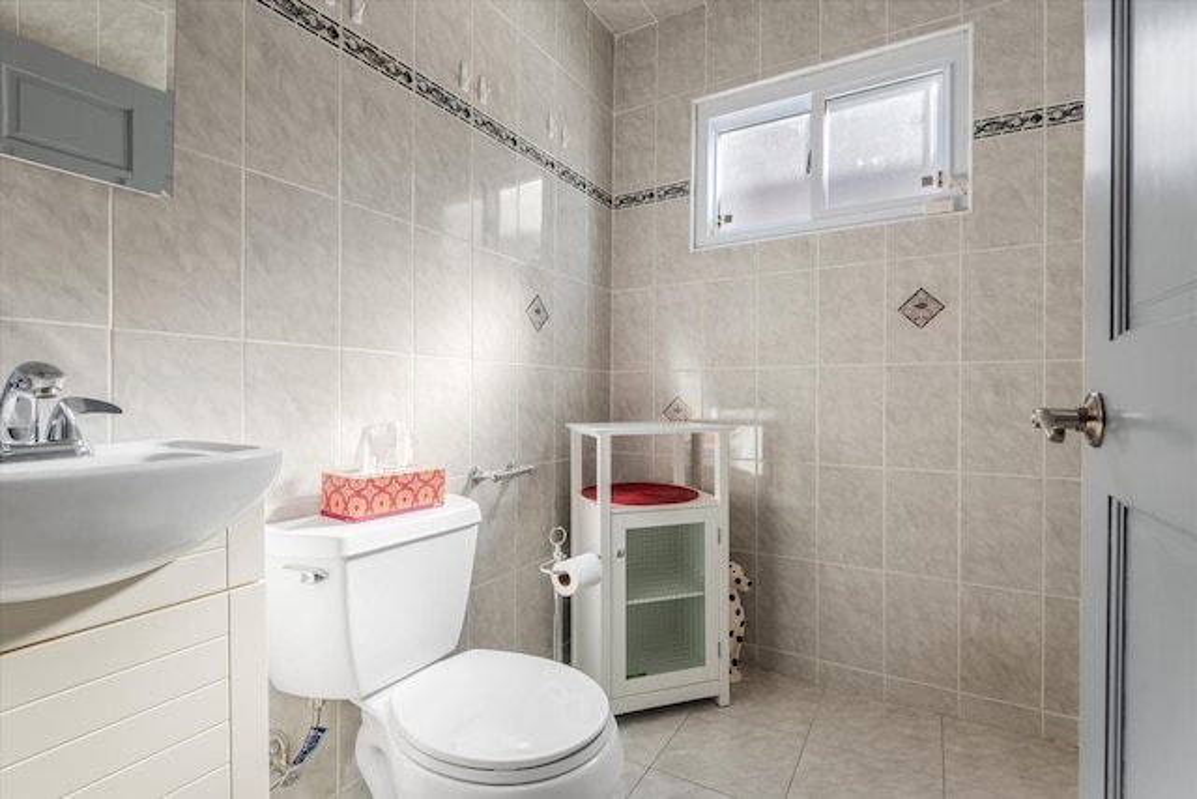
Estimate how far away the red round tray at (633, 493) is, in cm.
202.1
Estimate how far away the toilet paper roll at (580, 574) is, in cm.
160.7
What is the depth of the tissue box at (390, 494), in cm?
128.8
